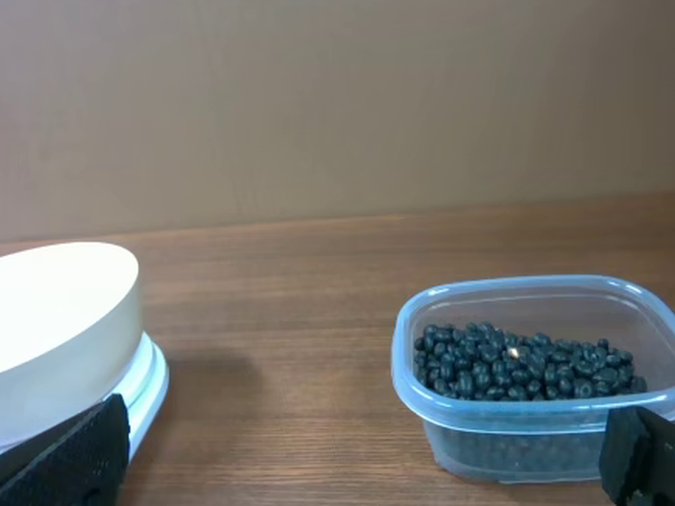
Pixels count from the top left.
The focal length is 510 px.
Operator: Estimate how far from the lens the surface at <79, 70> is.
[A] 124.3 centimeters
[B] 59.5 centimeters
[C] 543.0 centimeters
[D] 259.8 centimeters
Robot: B
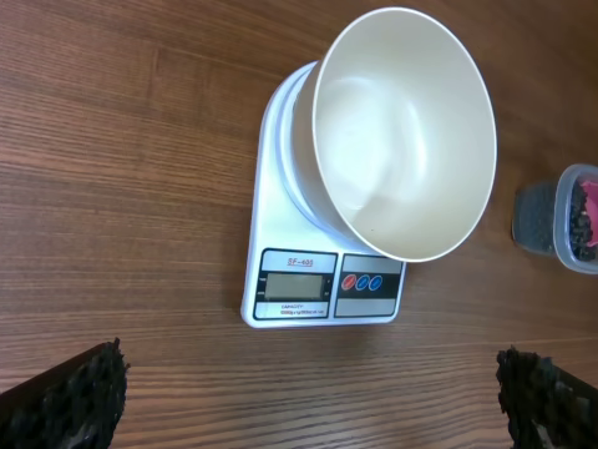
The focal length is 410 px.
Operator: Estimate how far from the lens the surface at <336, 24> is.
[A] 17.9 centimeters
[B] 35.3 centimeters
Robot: B
